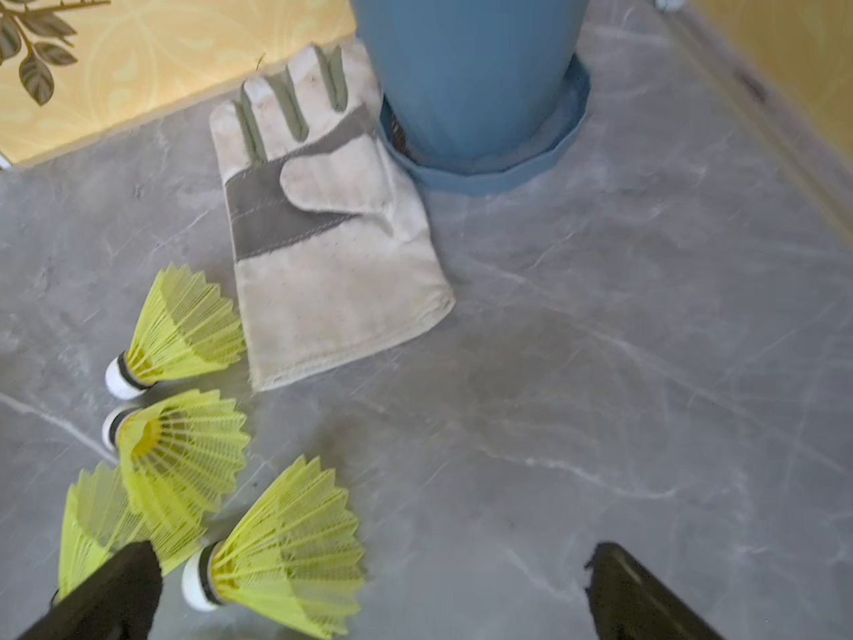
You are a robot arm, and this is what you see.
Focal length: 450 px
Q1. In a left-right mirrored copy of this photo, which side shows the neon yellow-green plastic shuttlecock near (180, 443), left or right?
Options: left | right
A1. right

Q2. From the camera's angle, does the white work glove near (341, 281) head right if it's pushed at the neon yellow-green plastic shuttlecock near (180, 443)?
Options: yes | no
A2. no

